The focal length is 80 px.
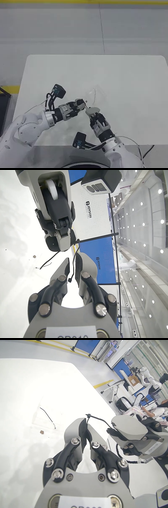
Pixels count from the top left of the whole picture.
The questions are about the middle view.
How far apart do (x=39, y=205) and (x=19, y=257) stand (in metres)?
0.226

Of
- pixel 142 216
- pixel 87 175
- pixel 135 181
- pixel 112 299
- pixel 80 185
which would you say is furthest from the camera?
pixel 142 216

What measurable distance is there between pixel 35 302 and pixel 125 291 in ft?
20.122

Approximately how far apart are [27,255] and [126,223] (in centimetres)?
707.4

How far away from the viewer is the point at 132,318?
439.7 cm

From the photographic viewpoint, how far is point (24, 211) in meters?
0.253

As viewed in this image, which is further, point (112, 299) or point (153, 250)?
point (153, 250)

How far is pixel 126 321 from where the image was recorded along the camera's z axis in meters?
4.368

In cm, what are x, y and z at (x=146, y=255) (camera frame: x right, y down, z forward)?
(360.3, 8.5, 480.4)

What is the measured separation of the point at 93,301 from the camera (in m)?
0.064

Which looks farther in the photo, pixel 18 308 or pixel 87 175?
pixel 18 308

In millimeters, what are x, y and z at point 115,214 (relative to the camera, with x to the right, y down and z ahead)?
(2342, -2940, 5977)

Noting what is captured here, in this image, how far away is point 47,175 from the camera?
0.216 feet

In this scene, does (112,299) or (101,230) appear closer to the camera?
(112,299)

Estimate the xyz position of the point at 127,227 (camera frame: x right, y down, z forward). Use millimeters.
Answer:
(3214, -1962, 6020)

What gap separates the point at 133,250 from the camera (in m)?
5.739

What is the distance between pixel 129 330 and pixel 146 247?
14.953 ft

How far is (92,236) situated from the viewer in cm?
168.0

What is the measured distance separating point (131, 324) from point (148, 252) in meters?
3.981

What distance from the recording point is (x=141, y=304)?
4.854 meters

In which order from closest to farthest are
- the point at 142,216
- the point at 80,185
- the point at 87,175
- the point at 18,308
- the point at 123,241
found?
1. the point at 87,175
2. the point at 18,308
3. the point at 80,185
4. the point at 142,216
5. the point at 123,241

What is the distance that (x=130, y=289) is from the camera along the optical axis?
5.388 meters

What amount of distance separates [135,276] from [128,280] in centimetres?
76.7
